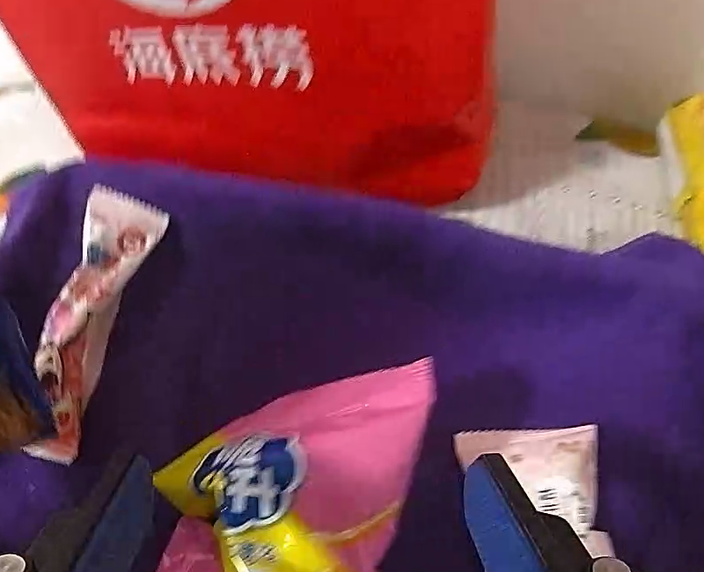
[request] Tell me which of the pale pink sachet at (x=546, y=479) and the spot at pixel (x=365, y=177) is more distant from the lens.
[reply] spot at pixel (x=365, y=177)
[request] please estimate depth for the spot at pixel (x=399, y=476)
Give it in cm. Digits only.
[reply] 14.4
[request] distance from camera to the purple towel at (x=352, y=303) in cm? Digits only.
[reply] 22.7
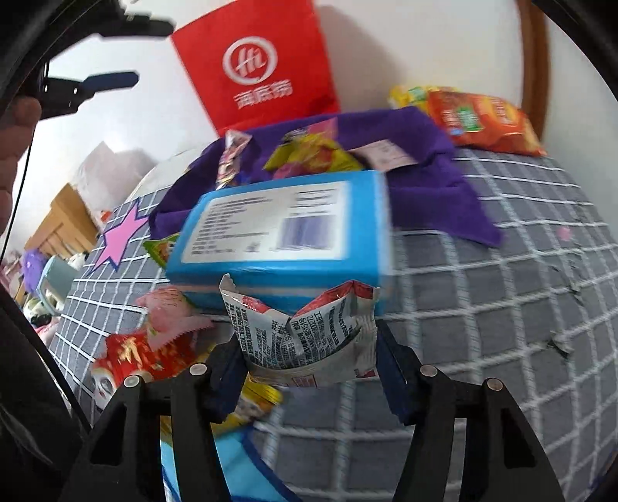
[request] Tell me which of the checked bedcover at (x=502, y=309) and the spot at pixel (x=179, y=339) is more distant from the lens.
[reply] spot at pixel (x=179, y=339)
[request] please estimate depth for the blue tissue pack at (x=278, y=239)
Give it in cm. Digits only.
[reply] 13.9
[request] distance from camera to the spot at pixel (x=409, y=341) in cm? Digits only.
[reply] 14.0
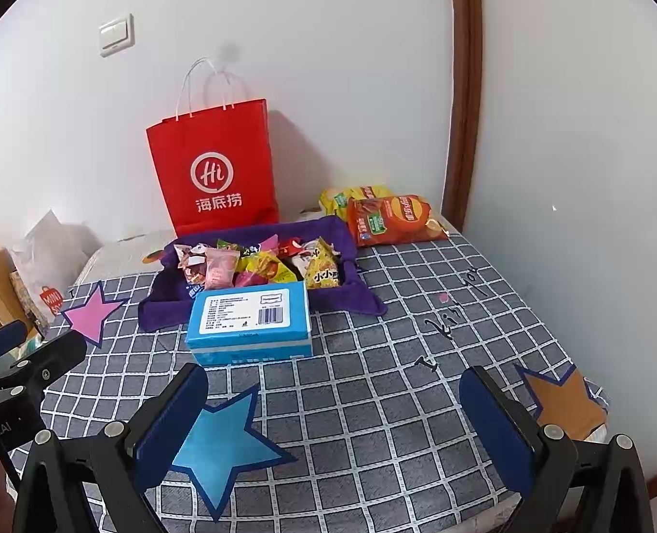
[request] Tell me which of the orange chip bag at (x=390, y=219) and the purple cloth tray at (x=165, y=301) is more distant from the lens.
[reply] orange chip bag
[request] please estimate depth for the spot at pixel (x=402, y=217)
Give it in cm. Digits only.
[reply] 56.3
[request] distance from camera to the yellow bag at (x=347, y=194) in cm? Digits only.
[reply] 63.6
